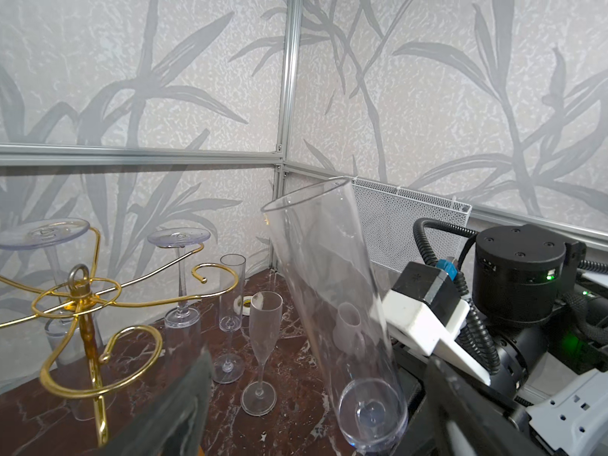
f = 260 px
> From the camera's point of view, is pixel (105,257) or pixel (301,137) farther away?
Pixel (301,137) is farther.
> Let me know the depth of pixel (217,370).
Its depth is about 55 cm.
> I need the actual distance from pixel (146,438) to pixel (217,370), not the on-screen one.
Roughly 56 cm in a straight line.
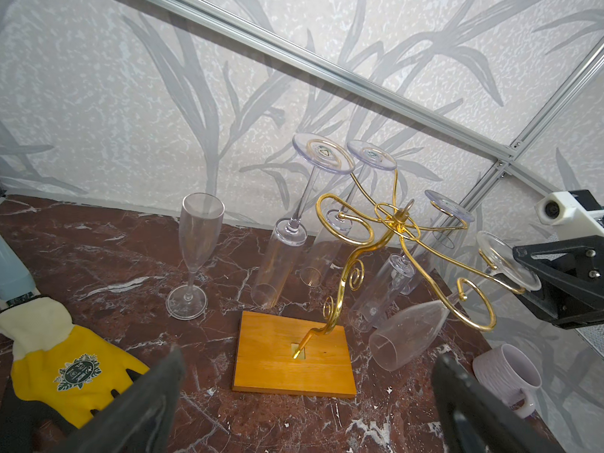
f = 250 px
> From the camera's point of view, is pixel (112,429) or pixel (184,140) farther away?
Pixel (184,140) is farther.
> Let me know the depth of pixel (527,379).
Its depth is about 56 cm.
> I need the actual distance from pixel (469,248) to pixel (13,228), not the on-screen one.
Roughly 115 cm in a straight line.
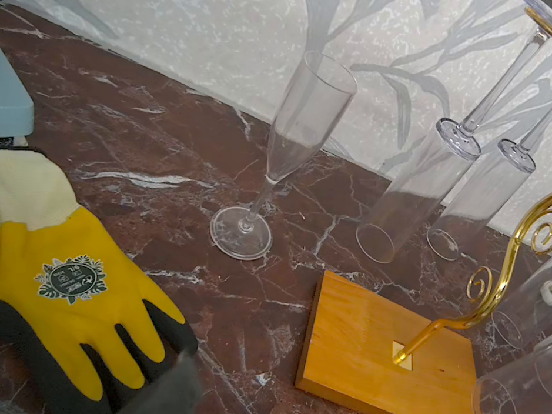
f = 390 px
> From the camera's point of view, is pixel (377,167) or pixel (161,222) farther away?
Pixel (377,167) is farther.
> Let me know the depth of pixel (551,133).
Its depth is about 62 cm.
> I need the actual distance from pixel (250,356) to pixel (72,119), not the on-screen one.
Roughly 30 cm in a straight line.
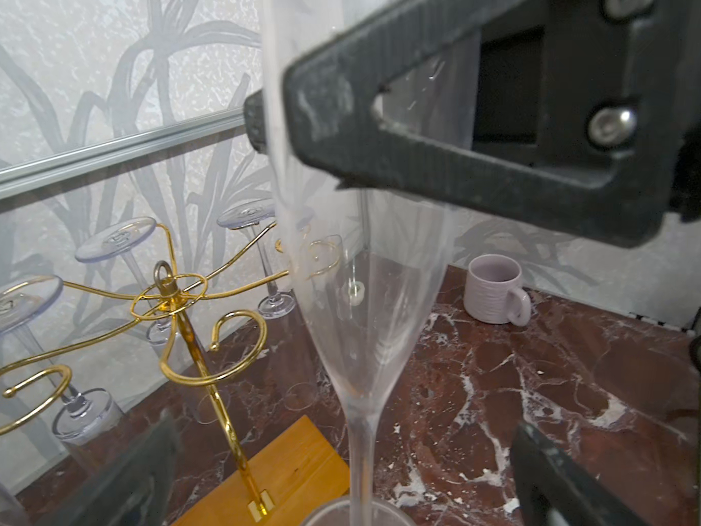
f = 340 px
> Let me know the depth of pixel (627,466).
Its depth is about 43 cm.
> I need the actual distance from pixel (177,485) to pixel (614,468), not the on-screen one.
Roughly 56 cm in a straight line.
